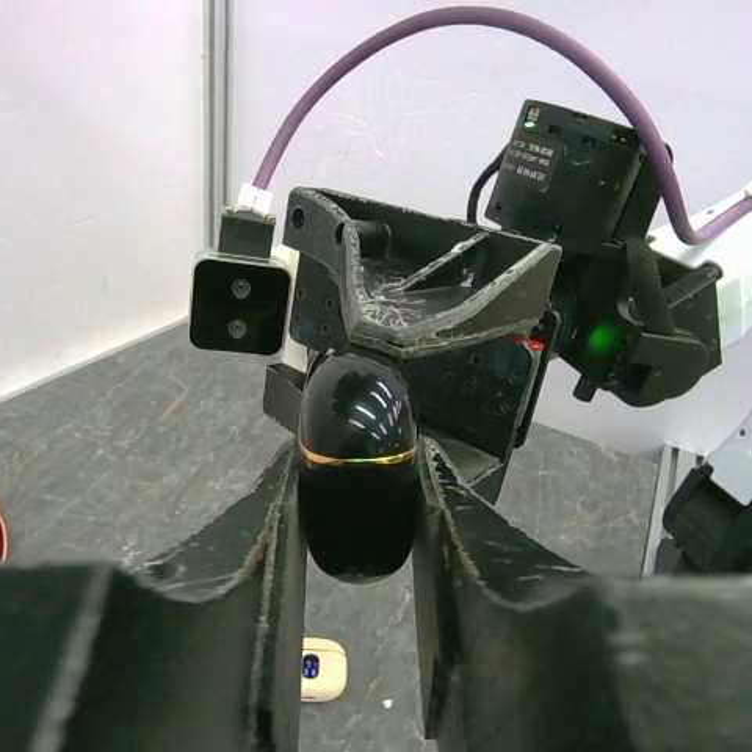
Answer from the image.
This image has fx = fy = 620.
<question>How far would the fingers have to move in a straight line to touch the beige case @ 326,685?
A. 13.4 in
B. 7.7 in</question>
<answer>A. 13.4 in</answer>
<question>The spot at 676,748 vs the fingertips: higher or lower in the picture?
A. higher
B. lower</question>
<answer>B. lower</answer>
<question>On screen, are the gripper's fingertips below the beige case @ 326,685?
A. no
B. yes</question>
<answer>A. no</answer>
